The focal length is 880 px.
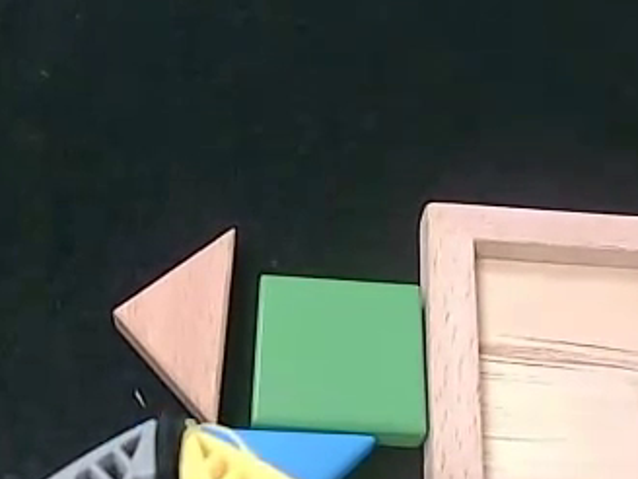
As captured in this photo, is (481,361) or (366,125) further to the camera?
(366,125)

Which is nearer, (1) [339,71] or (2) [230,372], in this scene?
(2) [230,372]

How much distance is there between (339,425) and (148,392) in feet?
0.13

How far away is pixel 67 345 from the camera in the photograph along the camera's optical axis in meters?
0.18

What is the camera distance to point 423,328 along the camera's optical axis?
195 mm

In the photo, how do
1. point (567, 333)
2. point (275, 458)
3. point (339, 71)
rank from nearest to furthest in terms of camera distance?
point (275, 458), point (567, 333), point (339, 71)

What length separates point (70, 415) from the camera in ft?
0.58

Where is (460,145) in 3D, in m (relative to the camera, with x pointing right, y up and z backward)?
(0.034, 0.023, -0.227)

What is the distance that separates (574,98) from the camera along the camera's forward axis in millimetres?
238

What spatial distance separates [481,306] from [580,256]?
0.093 feet

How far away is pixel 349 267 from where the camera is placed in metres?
0.20

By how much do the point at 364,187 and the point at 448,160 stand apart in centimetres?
2.3

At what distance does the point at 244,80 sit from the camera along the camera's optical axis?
231mm

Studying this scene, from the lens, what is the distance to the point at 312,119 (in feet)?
0.74

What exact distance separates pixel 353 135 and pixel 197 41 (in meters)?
0.05

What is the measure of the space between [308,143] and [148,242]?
1.90 inches

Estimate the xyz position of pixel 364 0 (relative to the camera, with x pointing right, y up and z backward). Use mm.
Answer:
(12, 65, -250)

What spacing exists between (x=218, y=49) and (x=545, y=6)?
90mm

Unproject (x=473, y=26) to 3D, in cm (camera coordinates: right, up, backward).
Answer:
(4.1, 5.7, -24.8)

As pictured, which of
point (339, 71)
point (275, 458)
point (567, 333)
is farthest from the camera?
point (339, 71)

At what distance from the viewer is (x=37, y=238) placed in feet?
0.65

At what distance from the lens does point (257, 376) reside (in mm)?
182
